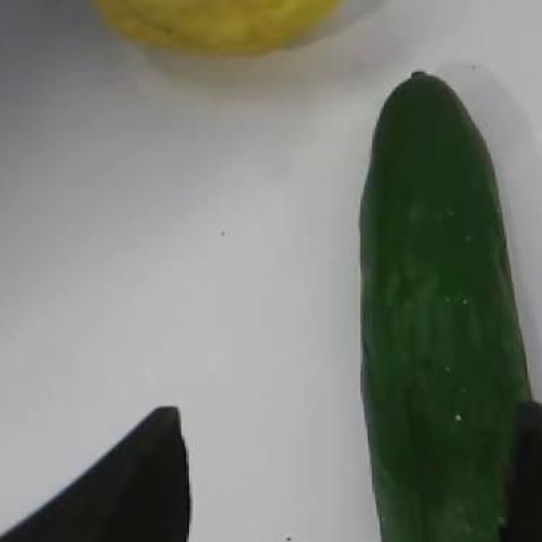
With respect to the fingertips, the cucumber shows up on the right side of the frame.
Sliding the cucumber over to the lemon would move it in the image in this vertical direction: up.
To line up with the gripper, the lemon must be moved to the right in this image.
